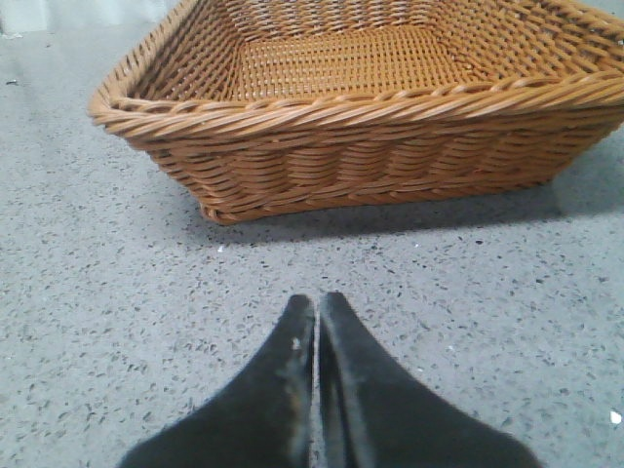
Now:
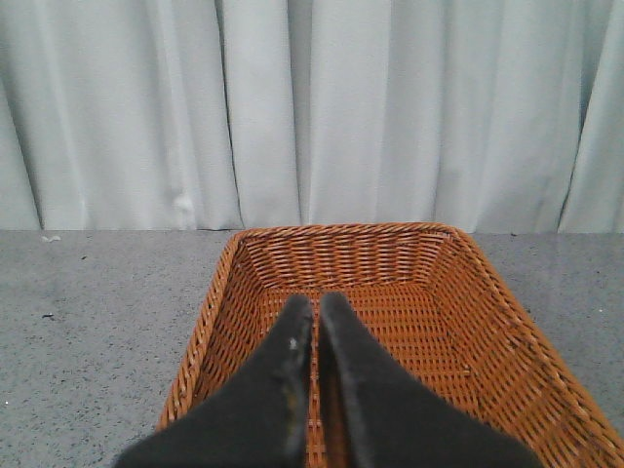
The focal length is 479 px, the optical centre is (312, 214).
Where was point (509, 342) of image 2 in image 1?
[518, 15]
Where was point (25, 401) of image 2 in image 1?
out of view
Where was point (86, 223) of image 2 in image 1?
[48, 21]
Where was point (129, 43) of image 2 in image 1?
out of view
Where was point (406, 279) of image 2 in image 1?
[402, 22]
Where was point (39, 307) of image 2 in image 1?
[2, 79]
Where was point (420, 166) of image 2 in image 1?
out of view
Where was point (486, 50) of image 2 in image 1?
out of view
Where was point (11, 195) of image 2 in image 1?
out of view
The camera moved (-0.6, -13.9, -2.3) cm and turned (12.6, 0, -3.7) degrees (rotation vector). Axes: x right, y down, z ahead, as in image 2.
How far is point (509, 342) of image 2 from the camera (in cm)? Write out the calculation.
Same point in image 1: (518, 15)
Lens distortion: small
Corrected for the turn = (518, 15) rotated by (-12.6, 0, 3.7) degrees = (514, 142)
Disparity in y = 142 - 342 = -200 px
Pixels from centre = 142 - 214 = -72 px
Depth = (focal length * move down - pixels from centre * move ahead) / disparity = (479 * (-13.9) - (-72) * (-2.3)) / (-200) = (-6658.1 - 165.6) / (-200) = -6823.7 / (-200) = 34.1 cm
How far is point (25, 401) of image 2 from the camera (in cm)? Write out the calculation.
Same point in image 1: out of view, so can't triangulate
Depth ≈ 37.8 cm
